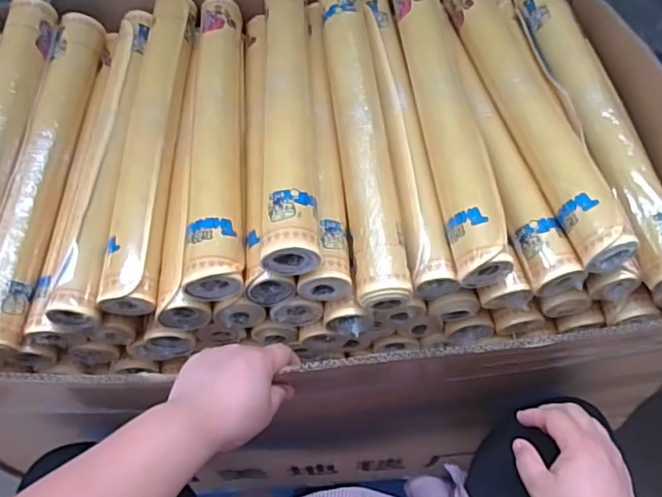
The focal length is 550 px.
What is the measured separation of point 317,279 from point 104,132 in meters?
0.365

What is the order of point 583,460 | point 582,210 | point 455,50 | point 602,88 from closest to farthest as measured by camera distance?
point 583,460 < point 582,210 < point 602,88 < point 455,50

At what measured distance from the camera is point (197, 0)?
2.877 feet

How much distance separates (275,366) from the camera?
511mm

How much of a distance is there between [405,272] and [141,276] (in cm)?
30.2

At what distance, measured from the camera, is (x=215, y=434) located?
44.3cm

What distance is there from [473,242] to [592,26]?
1.562 feet

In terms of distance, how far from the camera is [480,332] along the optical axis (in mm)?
731

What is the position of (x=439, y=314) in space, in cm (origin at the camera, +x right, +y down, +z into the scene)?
(13.6, 8.2, 69.2)

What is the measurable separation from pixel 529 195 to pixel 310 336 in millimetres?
329

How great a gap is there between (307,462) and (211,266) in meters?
0.443

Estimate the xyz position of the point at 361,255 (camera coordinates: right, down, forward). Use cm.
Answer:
(3.6, 0.8, 65.1)

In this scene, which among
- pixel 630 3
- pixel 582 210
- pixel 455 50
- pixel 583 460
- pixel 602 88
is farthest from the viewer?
pixel 630 3

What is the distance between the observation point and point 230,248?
0.633 m

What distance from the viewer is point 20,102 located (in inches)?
29.94

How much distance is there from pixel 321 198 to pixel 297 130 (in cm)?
9.1

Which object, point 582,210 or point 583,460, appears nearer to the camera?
point 583,460

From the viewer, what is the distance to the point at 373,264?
63.2cm

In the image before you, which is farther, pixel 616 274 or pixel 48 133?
pixel 48 133

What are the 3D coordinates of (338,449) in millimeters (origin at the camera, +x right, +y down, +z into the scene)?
(13, 312, 874)

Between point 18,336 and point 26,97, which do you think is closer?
point 18,336

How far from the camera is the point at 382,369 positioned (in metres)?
0.719

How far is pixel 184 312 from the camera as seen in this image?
655mm
